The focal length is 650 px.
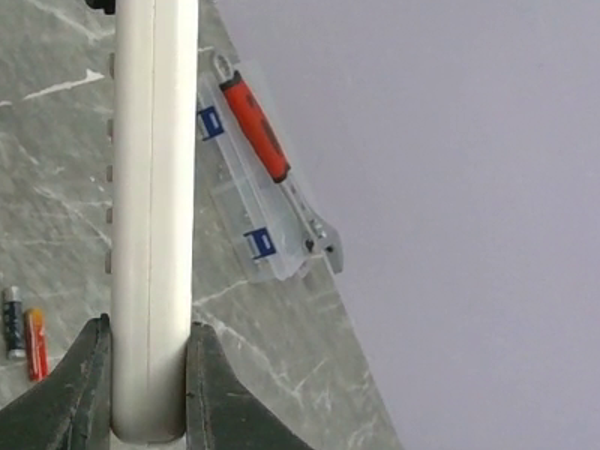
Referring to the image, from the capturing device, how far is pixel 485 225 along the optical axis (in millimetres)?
749

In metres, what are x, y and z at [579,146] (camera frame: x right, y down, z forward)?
(0.267, -0.076, 0.698)

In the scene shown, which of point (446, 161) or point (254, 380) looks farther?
point (446, 161)

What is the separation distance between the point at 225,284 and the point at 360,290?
0.888ft

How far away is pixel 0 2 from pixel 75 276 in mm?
198

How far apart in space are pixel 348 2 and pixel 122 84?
62.8 cm

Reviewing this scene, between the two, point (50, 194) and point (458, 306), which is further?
point (458, 306)

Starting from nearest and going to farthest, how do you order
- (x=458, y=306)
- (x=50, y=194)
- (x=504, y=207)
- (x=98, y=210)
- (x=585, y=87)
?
(x=50, y=194)
(x=98, y=210)
(x=585, y=87)
(x=504, y=207)
(x=458, y=306)

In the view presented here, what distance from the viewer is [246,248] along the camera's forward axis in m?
0.611

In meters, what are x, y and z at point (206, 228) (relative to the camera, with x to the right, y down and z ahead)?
(-0.086, 0.003, 0.584)

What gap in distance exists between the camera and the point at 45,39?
1.499ft

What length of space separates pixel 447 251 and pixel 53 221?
48.4 centimetres

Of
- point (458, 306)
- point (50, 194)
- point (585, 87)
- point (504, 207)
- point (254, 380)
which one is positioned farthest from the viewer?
point (458, 306)

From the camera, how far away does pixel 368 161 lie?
2.503 feet

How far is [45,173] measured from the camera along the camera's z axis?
41.6 centimetres

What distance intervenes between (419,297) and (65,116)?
0.490 m

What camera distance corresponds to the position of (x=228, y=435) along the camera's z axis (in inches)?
3.16

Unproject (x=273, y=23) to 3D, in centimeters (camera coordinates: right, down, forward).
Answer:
(-3.2, -22.4, 74.0)

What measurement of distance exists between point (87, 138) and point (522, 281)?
50.4 cm

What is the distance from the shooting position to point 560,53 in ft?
2.217

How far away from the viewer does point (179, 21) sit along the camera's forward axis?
0.125m

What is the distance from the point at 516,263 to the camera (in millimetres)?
752

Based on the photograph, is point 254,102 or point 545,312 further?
point 545,312
